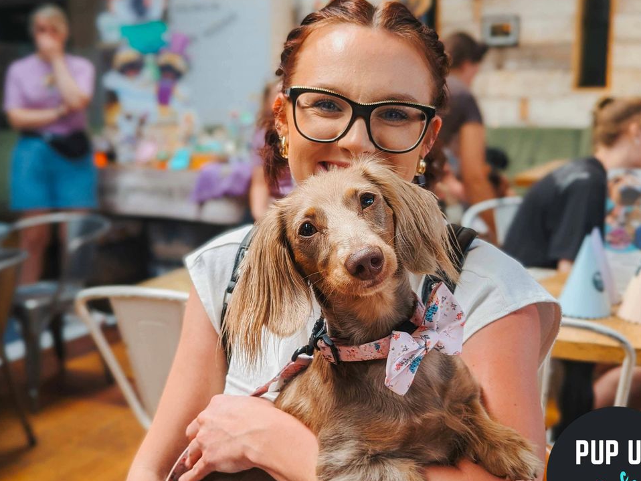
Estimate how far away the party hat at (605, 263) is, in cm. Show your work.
Edges: (592, 229), (615, 304)
Real size ≈ 21.1 cm
Size in the image = sqrt((615 - 592)^2 + (304 - 229)^2) = 78 px
Focal length ≈ 710 px
Distance = focal length * real size / size in the image = 710 * 21.1 / 78 = 192.1 cm
